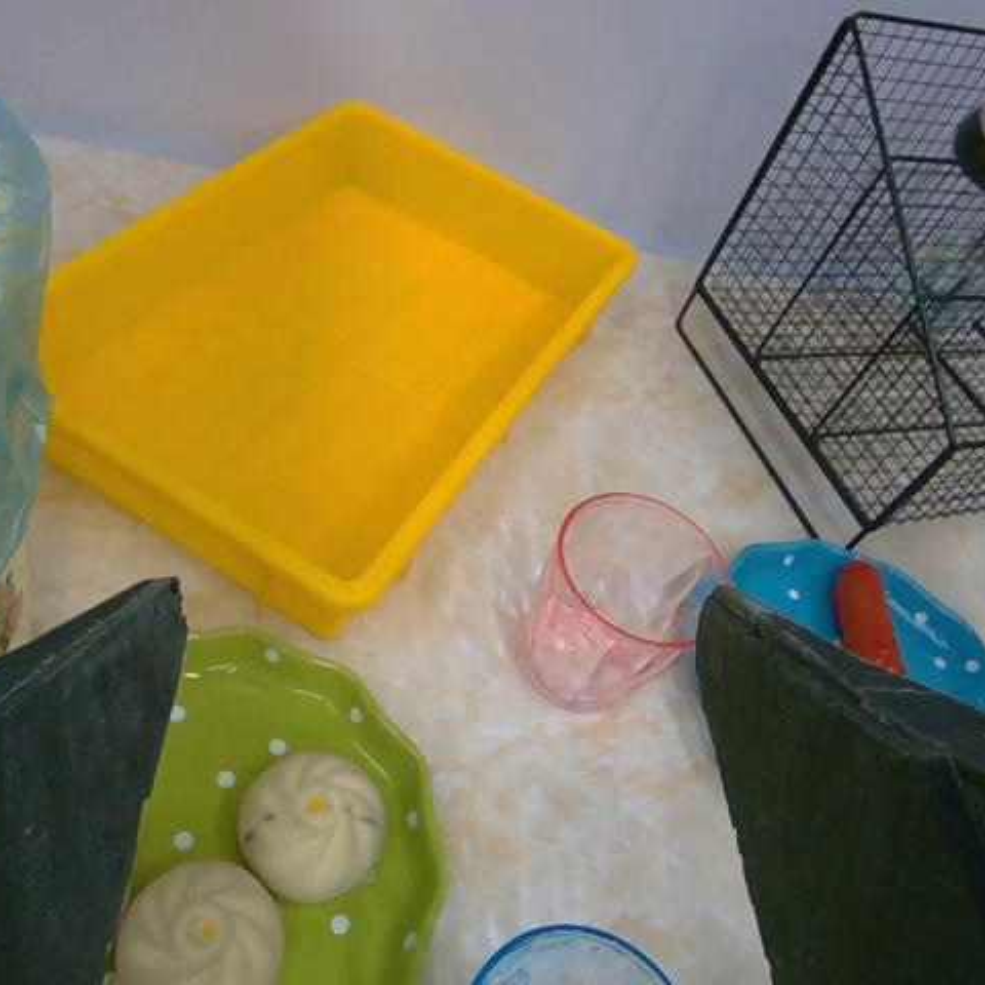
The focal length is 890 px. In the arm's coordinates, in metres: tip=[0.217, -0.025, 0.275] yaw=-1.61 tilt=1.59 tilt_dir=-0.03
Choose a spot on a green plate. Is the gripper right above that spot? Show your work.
Green plate: pixel (267, 702)
Going straight down, the gripper lands at: (278, 978)
Error right in the picture: about -0.019 m
Error up in the picture: about 0.109 m
Picture right, in the arm's axes = (cos(yaw), sin(yaw)) = (cos(-1.61), sin(-1.61)) = (-0.039, -0.999)
Picture up, in the arm's axes = (-sin(yaw), cos(yaw)) = (0.999, -0.039)
Move = error right * picture right + error up * picture up = -0.019 * (-0.039, -0.999) + 0.109 * (0.999, -0.039) = (0.110, 0.015) m
Goal = tip + move = (0.217, -0.025) + (0.110, 0.015) = (0.327, -0.010) m
Distance to move = sqrt(0.110^2 + 0.015^2) = 0.111 m
Lined up (within 0.02 m)? 0.111 >= 0.02, so no
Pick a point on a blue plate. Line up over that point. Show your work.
Blue plate: pixel (789, 573)
Going straight down, the gripper lands at: (278, 978)
Error right in the picture: about 0.273 m
Error up in the picture: about 0.228 m
Picture right, in the arm's axes = (cos(yaw), sin(yaw)) = (cos(-1.61), sin(-1.61)) = (-0.039, -0.999)
Picture up, in the arm's axes = (-sin(yaw), cos(yaw)) = (0.999, -0.039)
Move = error right * picture right + error up * picture up = 0.273 * (-0.039, -0.999) + 0.228 * (0.999, -0.039) = (0.217, -0.282) m
Goal = tip + move = (0.217, -0.025) + (0.217, -0.282) = (0.434, -0.307) m
Distance to move = sqrt(0.217^2 + (-0.282)^2) = 0.356 m
Lined up before the move (within 0.02 m)? 0.356 >= 0.02, so no
